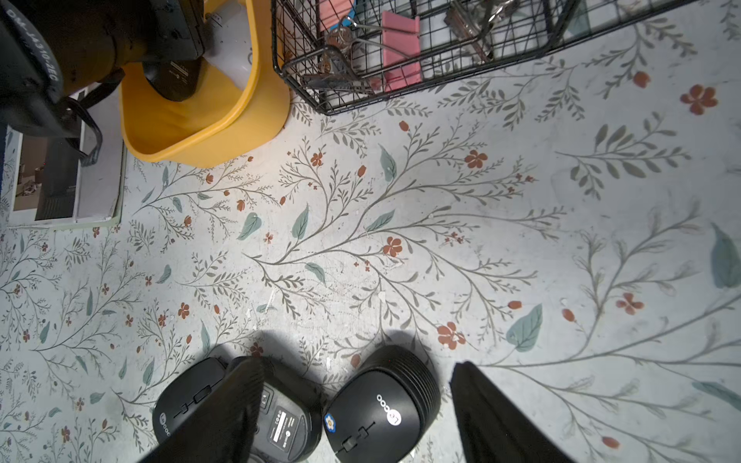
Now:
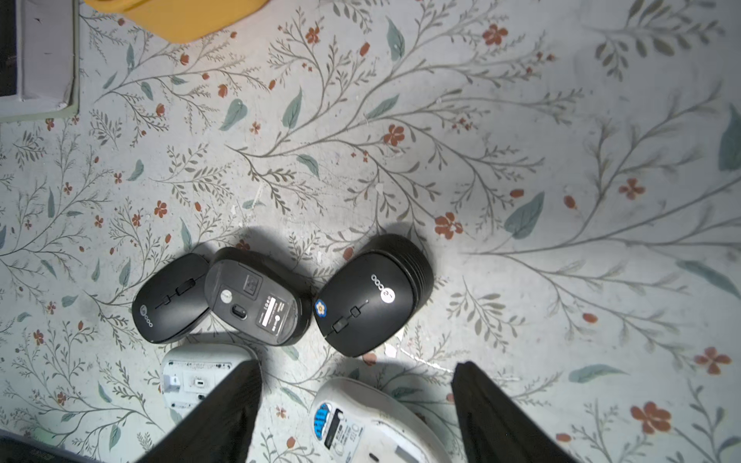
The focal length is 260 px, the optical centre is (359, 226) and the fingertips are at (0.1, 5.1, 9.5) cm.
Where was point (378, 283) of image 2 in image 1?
[383, 404]
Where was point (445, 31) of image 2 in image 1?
[431, 156]
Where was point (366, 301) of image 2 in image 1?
[373, 422]
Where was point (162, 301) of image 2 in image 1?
[180, 410]
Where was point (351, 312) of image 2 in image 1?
[359, 432]
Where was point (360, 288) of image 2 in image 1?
[366, 407]
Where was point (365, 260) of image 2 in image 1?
[369, 378]
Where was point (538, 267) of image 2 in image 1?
[547, 383]
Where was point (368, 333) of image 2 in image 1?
[378, 453]
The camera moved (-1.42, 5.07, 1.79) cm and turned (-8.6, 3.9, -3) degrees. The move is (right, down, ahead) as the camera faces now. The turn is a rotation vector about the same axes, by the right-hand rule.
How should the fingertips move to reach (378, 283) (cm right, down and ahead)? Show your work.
Match in image 1: (383, 404)
Lens distortion: small, but non-square pixels can throw off triangulation
Depth ≈ 17.9 cm
Right of the camera ≈ 1.3 cm
Down from the camera ≈ 3.6 cm
From the fingertips = (right, down, depth) - fingertips = (1.3, 3.6, 17.9) - (0.1, 5.1, 9.5) = (1.2, -1.5, 8.4) cm
Between the fingers? no
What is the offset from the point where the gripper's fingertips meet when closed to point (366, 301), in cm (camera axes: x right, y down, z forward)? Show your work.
Match in image 1: (373, 422)
Lens distortion: small, but non-square pixels can throw off triangulation
Depth ≈ 18.3 cm
Right of the camera ≈ 0.5 cm
Down from the camera ≈ 4.9 cm
From the fingertips = (right, down, depth) - fingertips = (0.5, 4.9, 18.3) - (0.1, 5.1, 9.5) = (0.4, -0.2, 8.8) cm
Between the fingers? no
